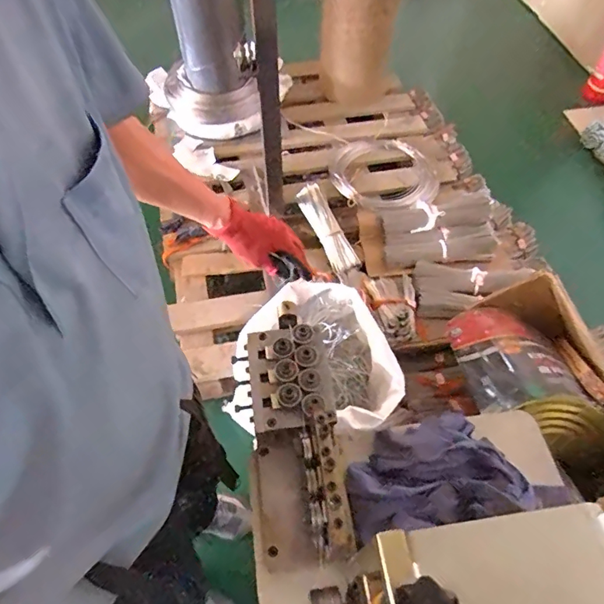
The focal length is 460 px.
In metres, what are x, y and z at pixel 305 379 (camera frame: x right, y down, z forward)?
(0.005, 0.108, 0.641)

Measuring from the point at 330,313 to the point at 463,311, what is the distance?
1.246 ft

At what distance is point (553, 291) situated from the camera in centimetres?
113.9

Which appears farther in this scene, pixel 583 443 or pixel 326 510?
pixel 583 443

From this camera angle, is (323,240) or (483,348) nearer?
(483,348)

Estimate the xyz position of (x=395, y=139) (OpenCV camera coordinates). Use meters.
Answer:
(0.360, -0.627, 1.765)

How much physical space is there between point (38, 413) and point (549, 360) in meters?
0.98

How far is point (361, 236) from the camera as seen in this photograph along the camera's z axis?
1.51 m

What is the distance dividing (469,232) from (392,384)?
724mm

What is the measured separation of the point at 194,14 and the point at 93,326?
1.63 m

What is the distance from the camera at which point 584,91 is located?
6.983ft

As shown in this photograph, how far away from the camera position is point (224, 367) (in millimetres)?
1277

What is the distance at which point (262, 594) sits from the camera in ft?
1.91

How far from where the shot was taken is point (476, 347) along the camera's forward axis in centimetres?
109.0

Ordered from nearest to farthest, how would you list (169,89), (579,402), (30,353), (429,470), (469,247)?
(30,353), (429,470), (579,402), (469,247), (169,89)

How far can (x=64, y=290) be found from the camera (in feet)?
0.84

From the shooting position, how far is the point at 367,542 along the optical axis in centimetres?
57.1

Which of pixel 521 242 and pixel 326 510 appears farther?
pixel 521 242

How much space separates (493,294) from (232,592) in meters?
1.02

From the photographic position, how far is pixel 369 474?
2.097 ft

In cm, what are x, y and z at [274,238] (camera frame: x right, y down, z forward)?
(-4.1, -9.4, 68.2)

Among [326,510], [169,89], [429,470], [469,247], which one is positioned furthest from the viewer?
[169,89]

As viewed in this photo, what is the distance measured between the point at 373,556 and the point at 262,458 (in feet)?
0.65
